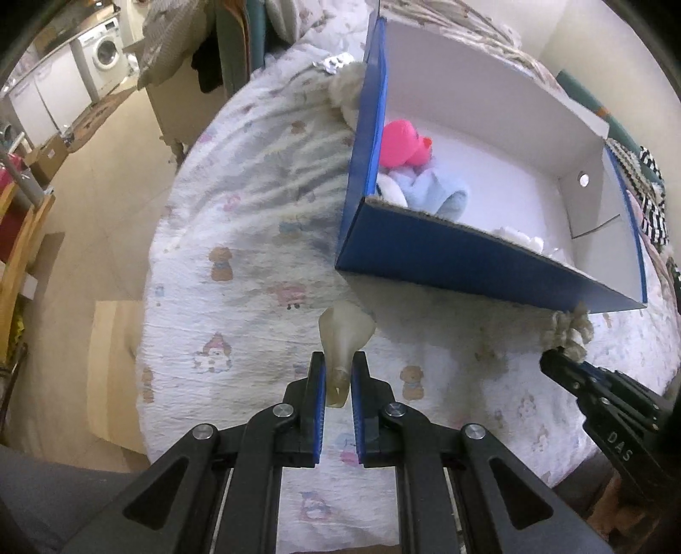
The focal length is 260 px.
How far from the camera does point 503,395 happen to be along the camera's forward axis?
0.190 m

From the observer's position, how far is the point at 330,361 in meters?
0.125

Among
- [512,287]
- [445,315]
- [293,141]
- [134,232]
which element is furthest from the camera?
[134,232]

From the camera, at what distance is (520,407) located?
0.187 meters

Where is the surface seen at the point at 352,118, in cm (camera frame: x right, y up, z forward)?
(1.8, 21.2, 27.5)

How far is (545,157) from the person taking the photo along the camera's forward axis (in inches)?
9.91

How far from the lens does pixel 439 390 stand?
187mm

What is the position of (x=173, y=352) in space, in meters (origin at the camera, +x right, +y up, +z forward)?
(-0.123, -0.046, 0.164)

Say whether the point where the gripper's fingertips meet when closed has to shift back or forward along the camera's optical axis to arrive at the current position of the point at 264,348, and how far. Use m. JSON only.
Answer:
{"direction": "forward", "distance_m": 0.051}

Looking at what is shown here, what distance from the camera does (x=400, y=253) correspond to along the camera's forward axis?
0.503 ft

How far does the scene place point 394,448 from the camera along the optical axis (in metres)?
0.064

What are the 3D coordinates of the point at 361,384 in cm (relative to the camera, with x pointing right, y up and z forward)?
(0.9, -3.5, 9.4)

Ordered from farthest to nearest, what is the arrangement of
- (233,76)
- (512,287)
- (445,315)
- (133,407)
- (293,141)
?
(133,407) > (233,76) > (293,141) > (445,315) > (512,287)

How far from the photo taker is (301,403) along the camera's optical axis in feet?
0.272

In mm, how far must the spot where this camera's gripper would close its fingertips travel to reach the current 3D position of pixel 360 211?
73

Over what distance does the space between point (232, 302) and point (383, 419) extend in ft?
0.499

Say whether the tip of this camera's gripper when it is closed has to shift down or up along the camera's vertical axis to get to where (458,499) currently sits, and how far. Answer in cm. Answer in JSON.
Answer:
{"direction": "down", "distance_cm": 2.3}

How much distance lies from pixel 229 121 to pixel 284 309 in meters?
0.250

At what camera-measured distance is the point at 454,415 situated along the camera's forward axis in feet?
0.589

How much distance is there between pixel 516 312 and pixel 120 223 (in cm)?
114.5

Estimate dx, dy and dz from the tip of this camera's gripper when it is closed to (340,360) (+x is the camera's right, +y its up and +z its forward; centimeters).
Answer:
(0.1, 0.1, -0.7)

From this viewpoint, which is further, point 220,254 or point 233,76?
point 233,76

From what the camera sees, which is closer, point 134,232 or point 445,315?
point 445,315

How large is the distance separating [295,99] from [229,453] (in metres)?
0.381

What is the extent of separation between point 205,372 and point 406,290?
6.70 inches

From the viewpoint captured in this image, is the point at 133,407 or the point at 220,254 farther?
the point at 133,407

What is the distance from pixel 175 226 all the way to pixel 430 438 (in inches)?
10.53
